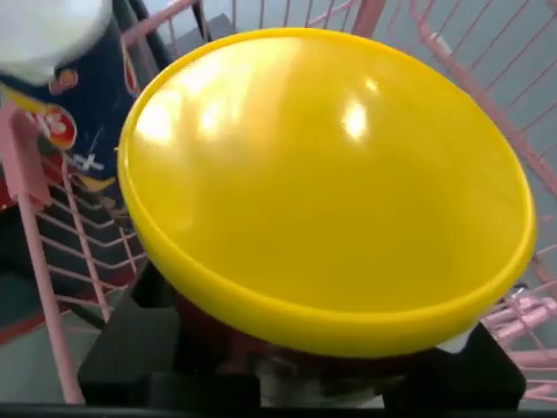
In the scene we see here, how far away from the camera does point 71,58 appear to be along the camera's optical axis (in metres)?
0.157

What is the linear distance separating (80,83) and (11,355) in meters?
0.994

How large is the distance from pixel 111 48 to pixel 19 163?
125 millimetres

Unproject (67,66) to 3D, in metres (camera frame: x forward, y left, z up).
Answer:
(0.159, 0.093, 0.063)

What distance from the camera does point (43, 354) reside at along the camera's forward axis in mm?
872

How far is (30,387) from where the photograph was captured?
857mm

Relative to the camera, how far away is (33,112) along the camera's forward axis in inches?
7.19

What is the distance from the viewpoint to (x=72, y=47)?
6.05 inches

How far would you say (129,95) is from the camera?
20.9cm

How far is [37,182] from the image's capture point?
0.825ft

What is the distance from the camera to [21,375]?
86.2 cm

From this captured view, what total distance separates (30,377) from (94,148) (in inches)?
36.45

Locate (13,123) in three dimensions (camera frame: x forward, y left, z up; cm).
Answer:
(25.0, 18.6, 6.0)

